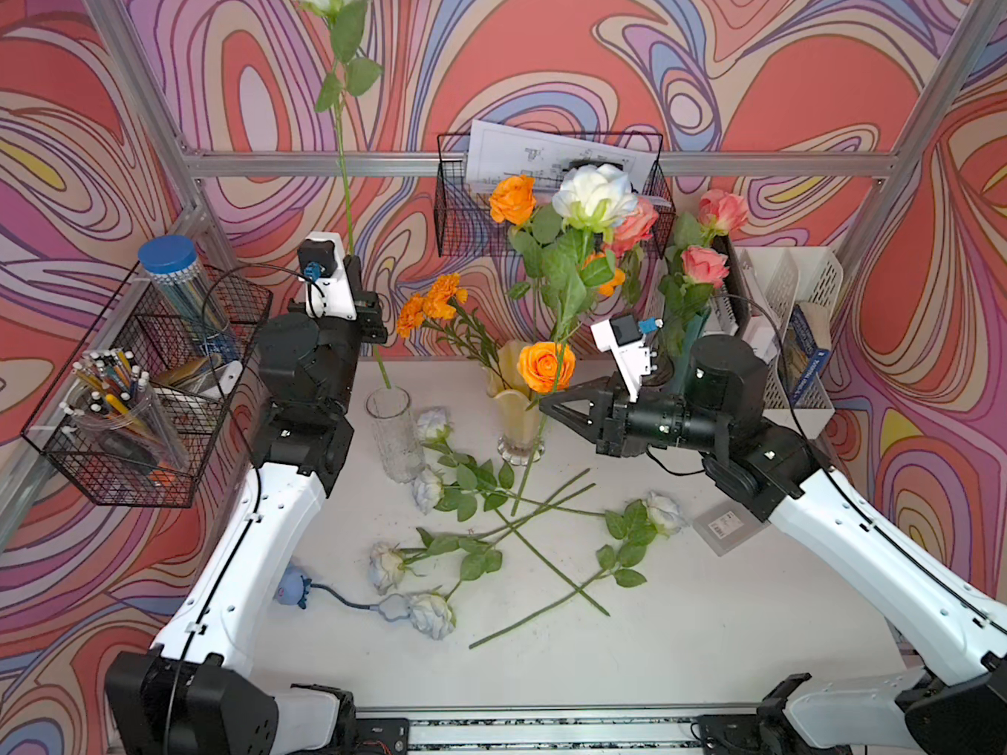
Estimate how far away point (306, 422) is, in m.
0.567
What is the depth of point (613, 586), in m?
0.901
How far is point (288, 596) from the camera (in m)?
0.852
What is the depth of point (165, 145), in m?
0.859
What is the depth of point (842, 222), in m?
1.021
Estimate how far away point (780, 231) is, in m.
1.038
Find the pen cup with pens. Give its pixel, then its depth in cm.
(118, 411), 60.4 cm
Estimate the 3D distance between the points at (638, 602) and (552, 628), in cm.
15.1
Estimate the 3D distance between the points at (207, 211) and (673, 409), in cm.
87.7
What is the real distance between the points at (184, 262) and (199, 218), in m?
0.307
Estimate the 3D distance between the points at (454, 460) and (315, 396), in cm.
50.0
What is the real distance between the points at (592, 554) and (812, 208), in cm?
75.0
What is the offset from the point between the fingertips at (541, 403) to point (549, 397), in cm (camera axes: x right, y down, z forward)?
0.9, -0.7, -1.2
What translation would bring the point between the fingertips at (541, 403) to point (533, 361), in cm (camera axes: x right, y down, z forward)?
-0.8, -5.3, 4.0
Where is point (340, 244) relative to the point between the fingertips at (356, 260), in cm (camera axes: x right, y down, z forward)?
1.2, 1.2, -10.2
